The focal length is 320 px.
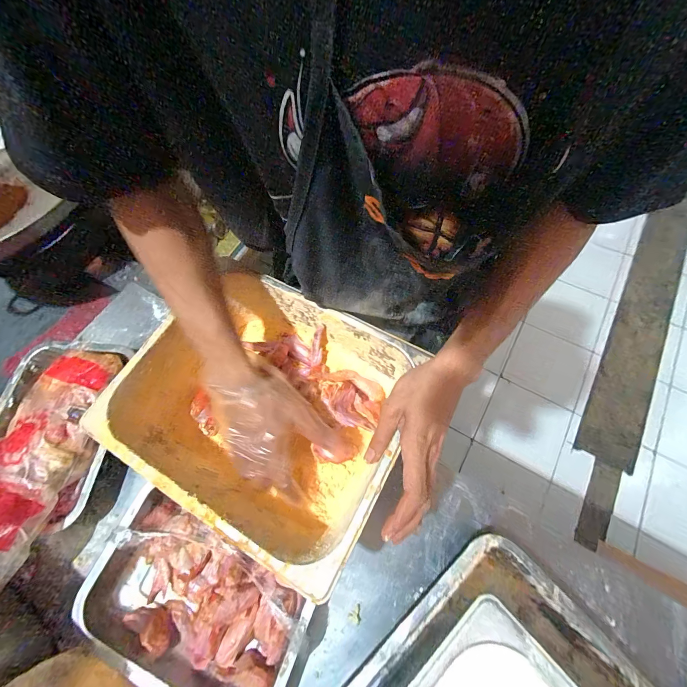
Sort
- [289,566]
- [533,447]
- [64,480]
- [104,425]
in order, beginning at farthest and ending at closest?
[533,447], [64,480], [104,425], [289,566]

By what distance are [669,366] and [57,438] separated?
1950mm

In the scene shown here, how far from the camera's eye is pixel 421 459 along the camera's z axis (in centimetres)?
29.1

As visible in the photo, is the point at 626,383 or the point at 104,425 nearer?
the point at 104,425

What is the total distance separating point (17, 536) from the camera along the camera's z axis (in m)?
0.364

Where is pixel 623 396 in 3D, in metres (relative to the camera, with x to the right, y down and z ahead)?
(1.236, 0.235, 1.397)

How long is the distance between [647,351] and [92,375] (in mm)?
1983

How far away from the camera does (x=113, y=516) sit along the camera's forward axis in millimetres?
445

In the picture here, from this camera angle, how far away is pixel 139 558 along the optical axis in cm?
41.5

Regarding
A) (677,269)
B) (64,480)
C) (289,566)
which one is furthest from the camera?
(677,269)

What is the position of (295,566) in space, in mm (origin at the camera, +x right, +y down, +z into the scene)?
(-44, 204, 289)

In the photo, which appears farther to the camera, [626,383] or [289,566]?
[626,383]

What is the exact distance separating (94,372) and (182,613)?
33.8 centimetres

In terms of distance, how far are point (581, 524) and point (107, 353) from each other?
5.155ft

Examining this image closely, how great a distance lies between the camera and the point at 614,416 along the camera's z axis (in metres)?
1.410

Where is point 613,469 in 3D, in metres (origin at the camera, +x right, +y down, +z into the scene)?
(1.080, 0.503, 1.263)

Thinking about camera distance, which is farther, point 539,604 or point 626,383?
point 626,383

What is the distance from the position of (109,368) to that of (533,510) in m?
1.445

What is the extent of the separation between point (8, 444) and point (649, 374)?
1.999 meters

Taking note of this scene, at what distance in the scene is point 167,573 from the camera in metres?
0.387

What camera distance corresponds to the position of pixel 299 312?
0.430m

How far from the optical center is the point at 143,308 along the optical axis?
57.9 centimetres

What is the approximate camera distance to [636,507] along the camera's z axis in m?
1.169
